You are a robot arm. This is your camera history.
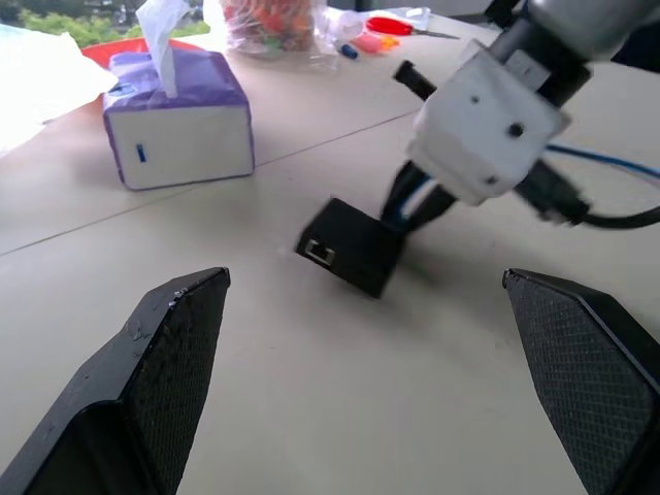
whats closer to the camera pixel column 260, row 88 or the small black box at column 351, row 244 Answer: the small black box at column 351, row 244
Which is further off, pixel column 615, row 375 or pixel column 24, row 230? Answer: pixel column 24, row 230
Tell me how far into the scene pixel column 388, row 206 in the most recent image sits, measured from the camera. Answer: 25.3 centimeters
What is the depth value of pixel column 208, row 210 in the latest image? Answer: 29.0 centimeters
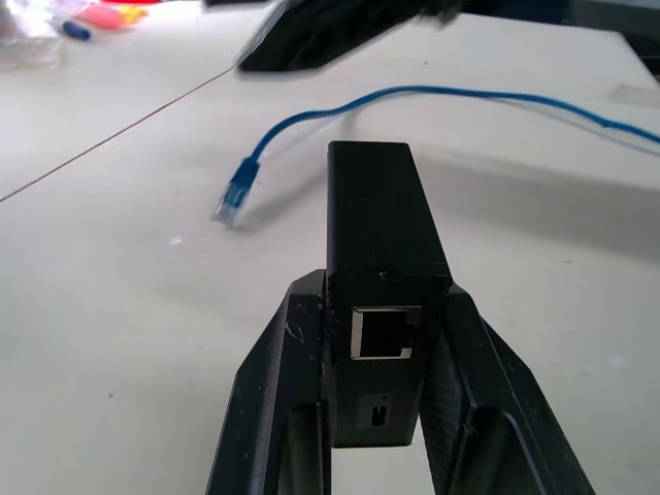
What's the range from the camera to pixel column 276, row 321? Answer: 7.8 centimeters
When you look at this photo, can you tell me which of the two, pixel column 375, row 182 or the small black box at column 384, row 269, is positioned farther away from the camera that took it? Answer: pixel column 375, row 182
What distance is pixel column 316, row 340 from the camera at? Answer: 7.0 centimeters
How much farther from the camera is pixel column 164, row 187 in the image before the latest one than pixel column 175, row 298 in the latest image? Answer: 14.6 centimeters
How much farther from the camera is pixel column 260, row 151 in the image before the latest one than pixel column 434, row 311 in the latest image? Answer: 28.5 centimeters
